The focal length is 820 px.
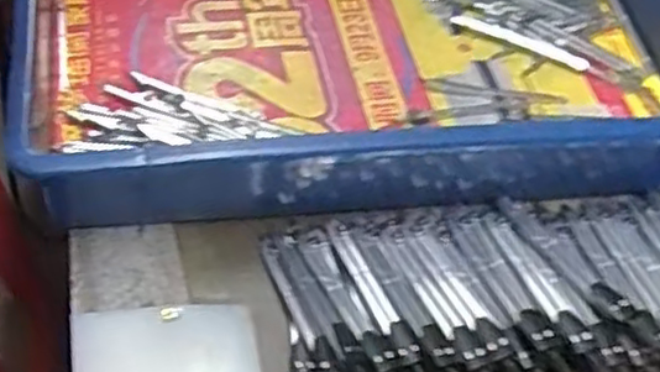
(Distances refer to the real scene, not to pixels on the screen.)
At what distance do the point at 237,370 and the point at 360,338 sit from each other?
0.203ft

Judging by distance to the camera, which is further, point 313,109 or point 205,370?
point 313,109

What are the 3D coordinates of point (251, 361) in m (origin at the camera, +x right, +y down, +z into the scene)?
(-0.040, 0.088, 0.411)

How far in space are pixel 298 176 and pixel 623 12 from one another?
28.0 centimetres

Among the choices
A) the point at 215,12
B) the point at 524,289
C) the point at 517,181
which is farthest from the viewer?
the point at 215,12

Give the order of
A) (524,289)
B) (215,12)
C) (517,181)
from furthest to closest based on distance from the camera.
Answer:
(215,12) → (517,181) → (524,289)

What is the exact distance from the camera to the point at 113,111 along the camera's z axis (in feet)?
1.57

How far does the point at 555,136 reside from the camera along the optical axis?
456 millimetres

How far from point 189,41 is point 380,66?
0.13 metres

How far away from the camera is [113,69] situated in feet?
1.67

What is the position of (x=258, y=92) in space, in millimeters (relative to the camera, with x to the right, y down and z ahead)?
(-46, -60, 523)

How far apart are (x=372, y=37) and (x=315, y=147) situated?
175 millimetres

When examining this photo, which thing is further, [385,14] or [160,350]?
[385,14]

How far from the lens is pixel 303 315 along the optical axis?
42.4 cm

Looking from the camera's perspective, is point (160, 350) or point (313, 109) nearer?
point (160, 350)

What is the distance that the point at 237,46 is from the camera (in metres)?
0.54

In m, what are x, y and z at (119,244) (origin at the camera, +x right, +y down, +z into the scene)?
(-0.116, 0.032, 0.442)

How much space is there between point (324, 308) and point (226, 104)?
156mm

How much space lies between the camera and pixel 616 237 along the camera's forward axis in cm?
48.0

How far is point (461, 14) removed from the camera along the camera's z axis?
0.58 metres

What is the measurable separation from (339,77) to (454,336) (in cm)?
20.4

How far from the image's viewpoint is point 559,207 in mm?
504

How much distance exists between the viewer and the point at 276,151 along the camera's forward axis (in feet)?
1.34
